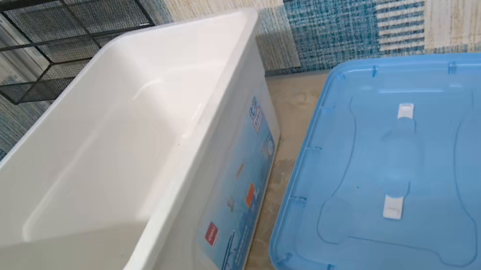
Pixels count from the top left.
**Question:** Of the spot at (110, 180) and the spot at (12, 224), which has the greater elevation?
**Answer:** spot at (12, 224)

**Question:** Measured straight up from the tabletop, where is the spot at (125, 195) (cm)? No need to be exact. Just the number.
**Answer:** 4

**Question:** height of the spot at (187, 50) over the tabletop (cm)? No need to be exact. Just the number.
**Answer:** 14

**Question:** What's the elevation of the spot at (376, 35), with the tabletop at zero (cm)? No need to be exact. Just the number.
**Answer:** 3

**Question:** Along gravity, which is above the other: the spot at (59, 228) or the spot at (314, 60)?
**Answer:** spot at (59, 228)

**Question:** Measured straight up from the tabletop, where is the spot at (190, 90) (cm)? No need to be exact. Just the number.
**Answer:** 9

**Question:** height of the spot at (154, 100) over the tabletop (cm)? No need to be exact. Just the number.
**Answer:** 9

